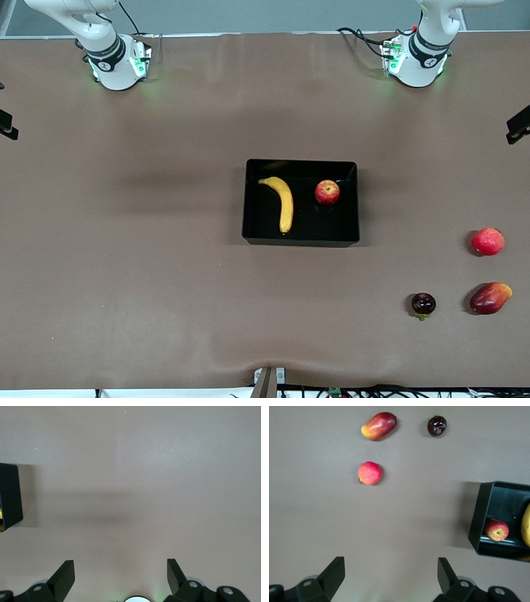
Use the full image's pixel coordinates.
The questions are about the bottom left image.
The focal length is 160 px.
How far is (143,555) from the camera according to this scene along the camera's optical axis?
649 millimetres

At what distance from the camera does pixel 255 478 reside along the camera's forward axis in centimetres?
55.2

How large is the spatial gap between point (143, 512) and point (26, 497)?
1.559 ft

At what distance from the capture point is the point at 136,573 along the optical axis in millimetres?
671

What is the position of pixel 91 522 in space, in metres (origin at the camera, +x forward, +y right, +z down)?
(0.632, -0.159, 0.070)

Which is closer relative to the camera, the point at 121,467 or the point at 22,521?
the point at 121,467

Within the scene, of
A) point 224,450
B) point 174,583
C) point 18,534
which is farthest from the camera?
point 18,534

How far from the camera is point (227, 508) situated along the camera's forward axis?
0.582 m

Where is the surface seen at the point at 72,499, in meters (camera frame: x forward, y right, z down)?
(0.617, -0.232, -0.019)

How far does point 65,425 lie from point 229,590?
642mm

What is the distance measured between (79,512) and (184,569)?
1.611 ft

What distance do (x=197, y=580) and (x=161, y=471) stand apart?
1.566 feet

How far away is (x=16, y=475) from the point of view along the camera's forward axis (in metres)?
0.593

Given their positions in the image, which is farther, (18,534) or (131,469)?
(18,534)

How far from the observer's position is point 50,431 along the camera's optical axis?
1.852 feet

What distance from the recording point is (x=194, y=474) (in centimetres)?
56.4

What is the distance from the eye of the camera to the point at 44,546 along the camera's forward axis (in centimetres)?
67.3

